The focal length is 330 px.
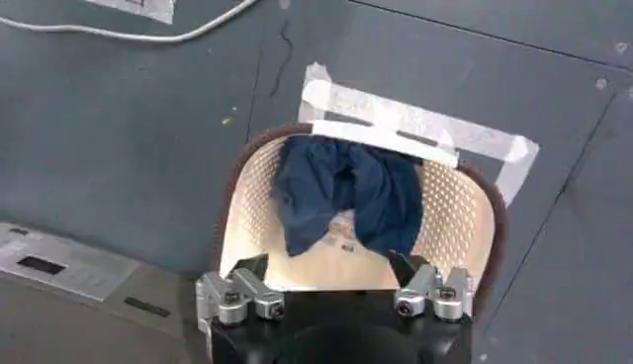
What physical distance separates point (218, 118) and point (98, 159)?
279 millimetres

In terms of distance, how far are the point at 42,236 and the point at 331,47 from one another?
0.72 meters

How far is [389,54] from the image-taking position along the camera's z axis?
53.8 cm

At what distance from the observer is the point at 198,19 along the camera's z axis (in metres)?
0.55

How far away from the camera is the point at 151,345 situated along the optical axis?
0.56m

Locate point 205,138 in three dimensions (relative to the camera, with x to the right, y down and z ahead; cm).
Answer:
(-21.5, -9.1, 62.6)

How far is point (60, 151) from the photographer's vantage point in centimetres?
66.9

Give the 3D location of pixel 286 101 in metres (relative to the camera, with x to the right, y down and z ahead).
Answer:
(-0.056, -0.152, 0.584)

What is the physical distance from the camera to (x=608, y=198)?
57.2 centimetres

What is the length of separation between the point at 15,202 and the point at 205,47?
1.866 ft

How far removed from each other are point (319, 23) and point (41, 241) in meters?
0.71

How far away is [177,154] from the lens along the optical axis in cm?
64.3

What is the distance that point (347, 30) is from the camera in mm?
533

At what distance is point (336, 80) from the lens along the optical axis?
56.2 cm
